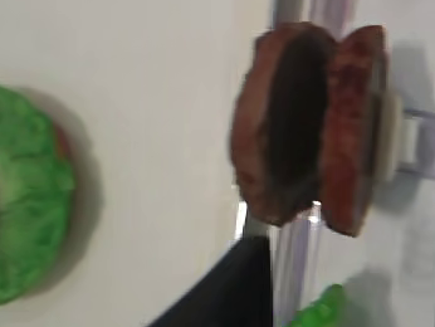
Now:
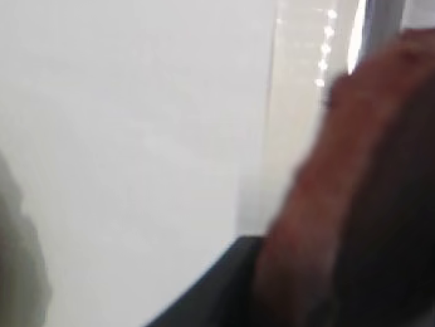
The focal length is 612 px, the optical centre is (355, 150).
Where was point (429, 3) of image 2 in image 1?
hidden
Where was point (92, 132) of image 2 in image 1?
[135, 108]
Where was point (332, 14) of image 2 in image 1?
hidden
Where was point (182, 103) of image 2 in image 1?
[184, 91]
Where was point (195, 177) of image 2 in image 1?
[189, 131]
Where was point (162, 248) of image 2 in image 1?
[169, 172]
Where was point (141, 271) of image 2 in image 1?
[156, 186]
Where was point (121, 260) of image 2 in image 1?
[145, 181]
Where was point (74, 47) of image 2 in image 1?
[130, 63]
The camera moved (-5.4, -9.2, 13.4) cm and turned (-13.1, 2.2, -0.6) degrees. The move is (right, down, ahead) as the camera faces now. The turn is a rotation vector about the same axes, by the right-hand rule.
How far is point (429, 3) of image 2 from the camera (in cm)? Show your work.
Match in image 1: hidden, so can't triangulate
Depth ≈ 16.4 cm
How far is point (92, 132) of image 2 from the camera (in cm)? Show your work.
Match in image 1: (135, 108)
Lens distortion: small
Without the rotation = (135, 108) rotated by (13.1, -2.2, 0.6) degrees = (99, -42)
Parallax in y = -42 − 132 = -174 px
Pixels from centre = -42 − 150 = -192 px
Depth = (focal length × move down − pixels from centre × move ahead) / parallax = (612 × (-9.2) − (-192) × 13.4) / (-174) = (-5630.4 − (-2572.8)) / (-174) = -3057.6 / (-174) = 17.6 cm
